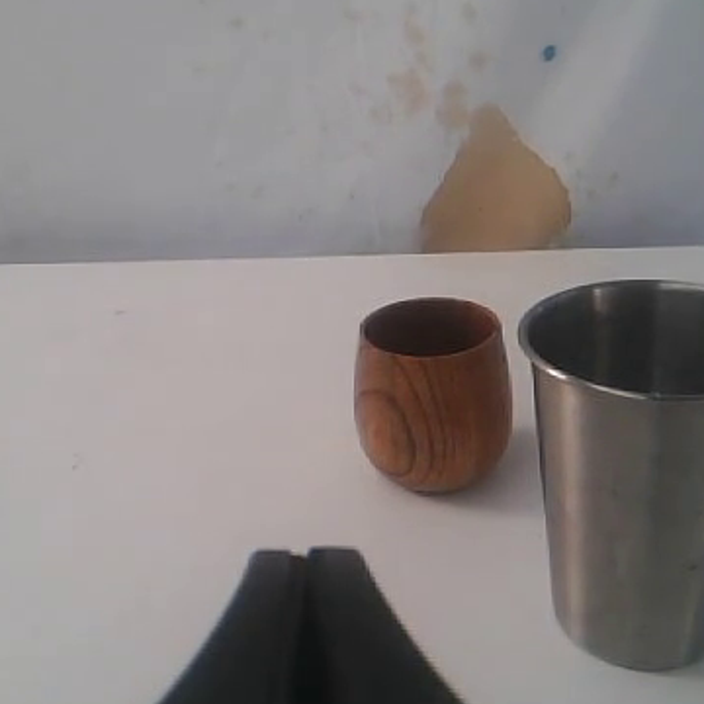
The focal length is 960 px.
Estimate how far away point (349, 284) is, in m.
0.694
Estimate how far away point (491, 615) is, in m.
0.384
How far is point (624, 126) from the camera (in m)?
0.688
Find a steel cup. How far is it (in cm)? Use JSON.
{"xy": [652, 468], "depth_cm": 30.4}
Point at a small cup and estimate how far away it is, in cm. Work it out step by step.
Position in the image: (433, 394)
Endpoints: (433, 298), (433, 493)
Apparent size = 493 - 298 = 195 px
True size ≈ 9.3 cm
Depth = focal length · true size / apparent size = 960 · 9.3 / 195 = 45.8 cm
